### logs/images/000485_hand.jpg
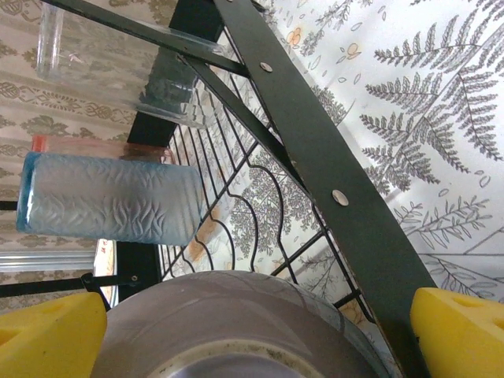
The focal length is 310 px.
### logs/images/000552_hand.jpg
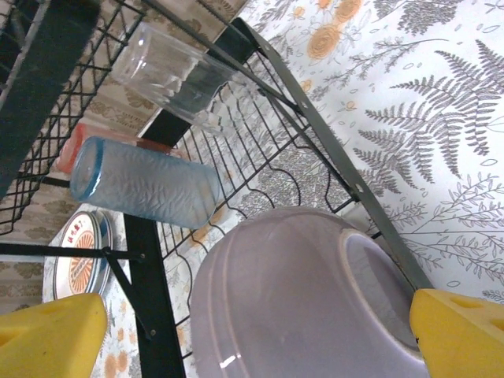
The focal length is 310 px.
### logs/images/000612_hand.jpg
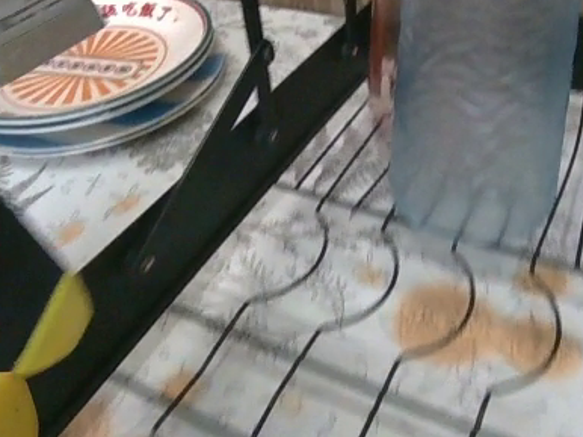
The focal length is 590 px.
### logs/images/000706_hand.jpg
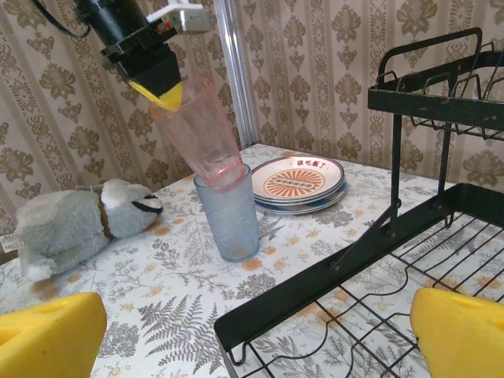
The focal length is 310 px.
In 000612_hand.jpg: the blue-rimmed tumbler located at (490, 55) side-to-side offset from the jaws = right 0.068 m
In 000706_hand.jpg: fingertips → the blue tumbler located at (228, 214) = 0.338 m
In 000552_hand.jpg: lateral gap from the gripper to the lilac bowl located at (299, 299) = right 0.019 m
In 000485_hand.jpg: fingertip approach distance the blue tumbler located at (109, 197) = 0.161 m
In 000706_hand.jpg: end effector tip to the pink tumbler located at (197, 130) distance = 0.295 m
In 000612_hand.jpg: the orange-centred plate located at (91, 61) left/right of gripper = left
